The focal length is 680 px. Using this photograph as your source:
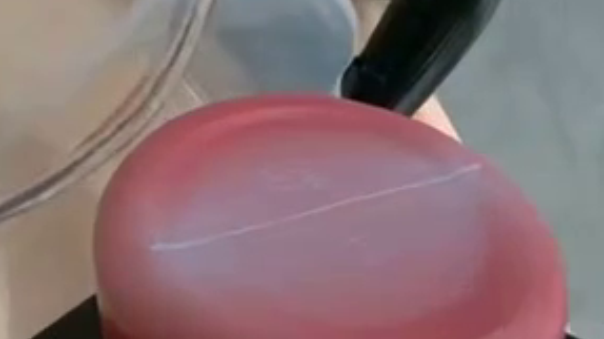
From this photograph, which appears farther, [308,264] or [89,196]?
[89,196]

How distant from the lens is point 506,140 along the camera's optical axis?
1454mm

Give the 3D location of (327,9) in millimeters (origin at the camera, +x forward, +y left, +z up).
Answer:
(102, -3, 24)

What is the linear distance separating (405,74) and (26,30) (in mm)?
90

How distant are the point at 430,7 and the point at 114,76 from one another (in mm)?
80

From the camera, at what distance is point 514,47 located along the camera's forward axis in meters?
1.41

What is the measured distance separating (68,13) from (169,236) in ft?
0.36

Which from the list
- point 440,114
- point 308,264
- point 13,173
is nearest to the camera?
point 308,264

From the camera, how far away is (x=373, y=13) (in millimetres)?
198

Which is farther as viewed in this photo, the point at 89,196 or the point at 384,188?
the point at 89,196

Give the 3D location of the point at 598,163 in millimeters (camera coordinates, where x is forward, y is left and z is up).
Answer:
(1641, -673, 13)

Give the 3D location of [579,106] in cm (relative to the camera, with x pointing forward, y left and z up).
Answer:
(155.8, -59.8, 13.6)

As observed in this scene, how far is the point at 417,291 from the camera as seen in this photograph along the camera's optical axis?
0.06m

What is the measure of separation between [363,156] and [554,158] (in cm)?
156.7

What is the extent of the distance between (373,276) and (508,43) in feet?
4.63

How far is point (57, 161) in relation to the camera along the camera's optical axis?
162 mm

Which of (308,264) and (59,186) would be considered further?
(59,186)

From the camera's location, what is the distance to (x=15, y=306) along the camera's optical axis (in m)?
0.16

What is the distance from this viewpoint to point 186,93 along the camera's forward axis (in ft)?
0.55

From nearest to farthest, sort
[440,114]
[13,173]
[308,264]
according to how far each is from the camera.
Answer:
[308,264]
[13,173]
[440,114]

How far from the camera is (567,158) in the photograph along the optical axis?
157.7cm

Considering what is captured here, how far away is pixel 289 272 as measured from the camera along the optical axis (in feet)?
0.21
